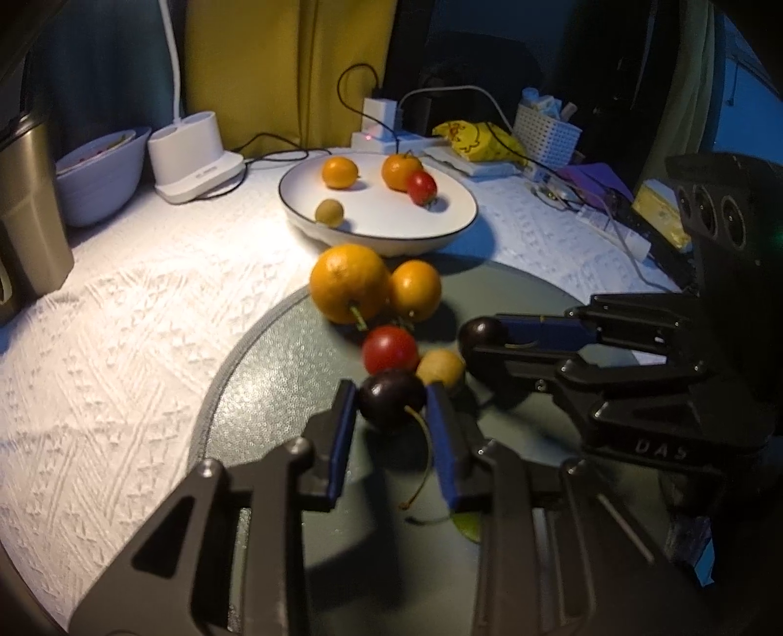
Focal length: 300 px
Is the dark cherry at (x=387, y=392) nearer the camera than the small tan round fruit at (x=441, y=365), or is it the reverse?
Answer:
the dark cherry
Looking at the dark cherry at (x=387, y=392), how wide is it, in millimeters? A rough figure will do.
Answer:
27 millimetres
What distance separates the small orange at (x=414, y=290) from the camera, in millimeters? A rough figure will do.
Answer:
160 millimetres
